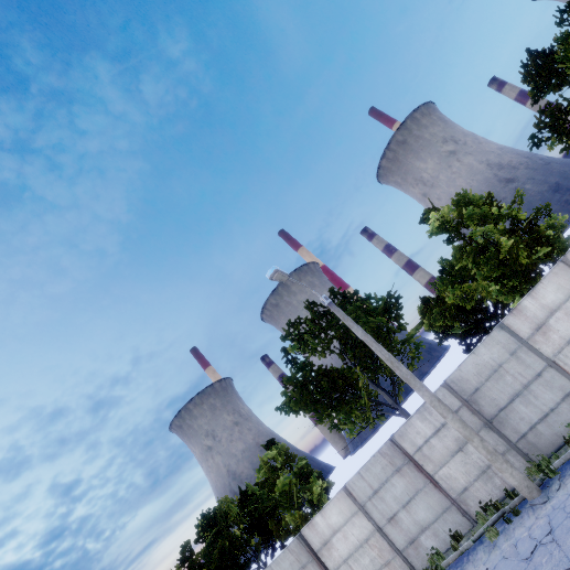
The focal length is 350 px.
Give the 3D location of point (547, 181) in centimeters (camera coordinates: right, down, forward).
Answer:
(5465, -2160, 6892)

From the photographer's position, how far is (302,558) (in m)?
14.8

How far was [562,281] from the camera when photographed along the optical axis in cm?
1112

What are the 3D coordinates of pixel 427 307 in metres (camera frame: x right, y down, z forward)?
(7.66, 1.11, 18.40)

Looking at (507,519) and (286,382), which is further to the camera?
(286,382)

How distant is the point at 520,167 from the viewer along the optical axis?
73.3 meters

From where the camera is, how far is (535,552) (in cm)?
869

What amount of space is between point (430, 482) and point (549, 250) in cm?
958

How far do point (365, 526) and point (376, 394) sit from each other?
6.30 m

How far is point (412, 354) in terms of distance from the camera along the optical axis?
54.4ft

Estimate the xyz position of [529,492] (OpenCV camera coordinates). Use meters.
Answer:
(7.19, 6.00, 10.20)

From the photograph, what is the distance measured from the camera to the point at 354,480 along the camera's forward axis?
14.1m

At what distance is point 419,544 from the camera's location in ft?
42.4

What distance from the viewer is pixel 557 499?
30.9 ft

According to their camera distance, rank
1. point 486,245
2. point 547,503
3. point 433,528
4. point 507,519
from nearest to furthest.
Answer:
point 547,503 → point 507,519 → point 433,528 → point 486,245

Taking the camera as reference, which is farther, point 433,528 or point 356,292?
point 356,292

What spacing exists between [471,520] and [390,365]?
19.4ft

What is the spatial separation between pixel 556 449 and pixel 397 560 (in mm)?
6965

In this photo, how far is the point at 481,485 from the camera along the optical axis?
1206cm

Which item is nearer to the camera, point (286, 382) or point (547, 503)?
point (547, 503)

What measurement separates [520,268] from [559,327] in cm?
235

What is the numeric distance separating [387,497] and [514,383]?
6334 mm

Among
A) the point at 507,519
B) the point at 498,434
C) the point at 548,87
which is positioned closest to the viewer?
the point at 507,519
